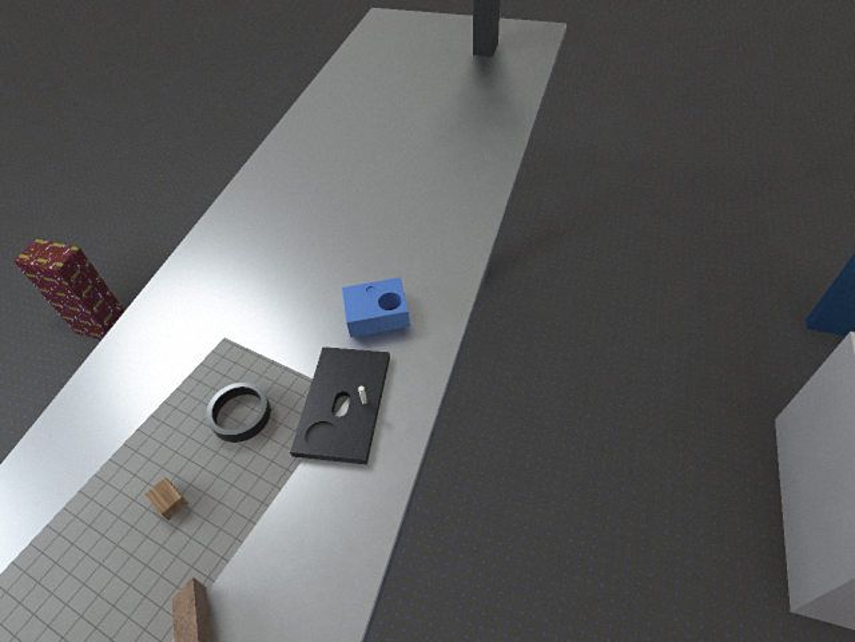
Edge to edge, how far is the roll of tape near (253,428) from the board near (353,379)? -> 2.1 in
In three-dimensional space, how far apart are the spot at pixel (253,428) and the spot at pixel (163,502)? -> 6.0 in
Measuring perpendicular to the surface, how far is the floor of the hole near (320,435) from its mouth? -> 0.2 in
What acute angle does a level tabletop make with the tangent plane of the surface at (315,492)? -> 0 deg
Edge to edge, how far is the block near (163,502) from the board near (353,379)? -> 6.0 in
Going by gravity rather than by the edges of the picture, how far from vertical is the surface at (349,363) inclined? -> 90 deg
